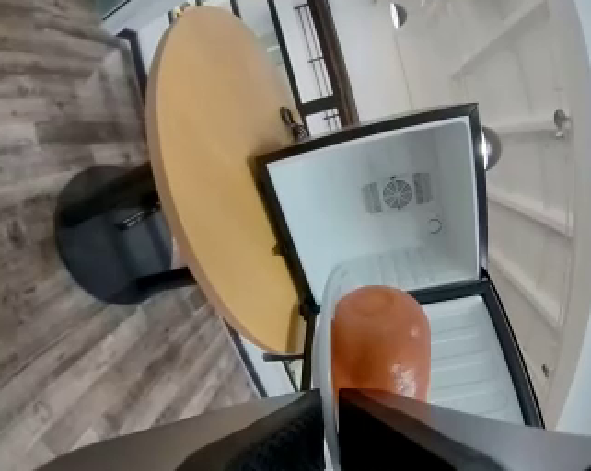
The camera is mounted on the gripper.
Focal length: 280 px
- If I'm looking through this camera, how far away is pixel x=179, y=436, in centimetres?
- About 7 centimetres
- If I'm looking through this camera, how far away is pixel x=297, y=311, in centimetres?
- About 70 centimetres
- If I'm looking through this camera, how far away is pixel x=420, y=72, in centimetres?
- About 367 centimetres
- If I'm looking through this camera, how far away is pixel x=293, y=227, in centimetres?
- About 65 centimetres
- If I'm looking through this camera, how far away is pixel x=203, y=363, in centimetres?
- About 132 centimetres
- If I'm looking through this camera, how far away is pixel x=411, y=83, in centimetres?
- About 376 centimetres
